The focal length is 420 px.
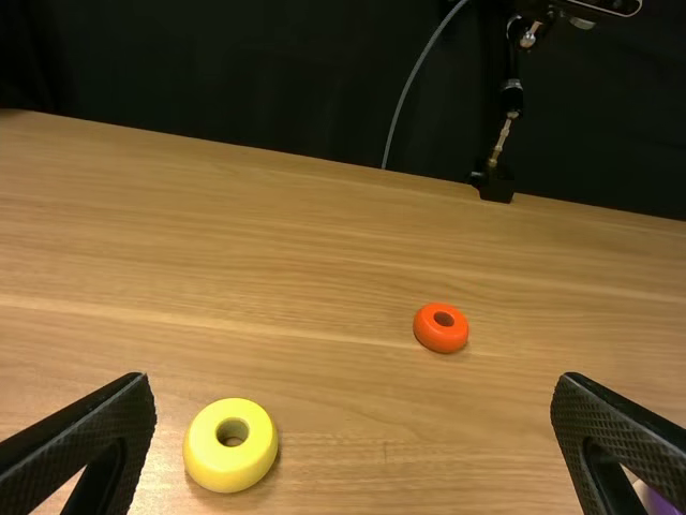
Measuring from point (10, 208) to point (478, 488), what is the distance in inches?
17.17

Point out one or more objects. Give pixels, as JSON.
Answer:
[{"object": "orange ring", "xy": [440, 327]}, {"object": "yellow ring", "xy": [230, 444]}]

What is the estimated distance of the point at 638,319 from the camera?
0.42 metres

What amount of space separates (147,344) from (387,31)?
0.53 metres

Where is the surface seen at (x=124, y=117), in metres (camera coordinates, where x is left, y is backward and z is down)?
(0.348, -0.654, -0.217)

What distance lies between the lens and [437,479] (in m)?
0.24

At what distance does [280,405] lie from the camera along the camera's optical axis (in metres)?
0.26

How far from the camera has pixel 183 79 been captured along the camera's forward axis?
0.62m

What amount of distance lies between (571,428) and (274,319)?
26.5 centimetres

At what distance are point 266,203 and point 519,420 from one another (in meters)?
0.32

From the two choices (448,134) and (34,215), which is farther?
(448,134)

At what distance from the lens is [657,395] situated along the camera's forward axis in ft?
1.08

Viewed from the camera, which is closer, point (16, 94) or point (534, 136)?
point (16, 94)

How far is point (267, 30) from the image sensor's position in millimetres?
590

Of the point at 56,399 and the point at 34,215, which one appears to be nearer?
the point at 56,399

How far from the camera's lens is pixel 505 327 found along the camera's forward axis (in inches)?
14.38

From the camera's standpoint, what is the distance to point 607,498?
0.218 ft

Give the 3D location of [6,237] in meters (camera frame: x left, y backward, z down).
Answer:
(0.278, -0.339, -0.014)
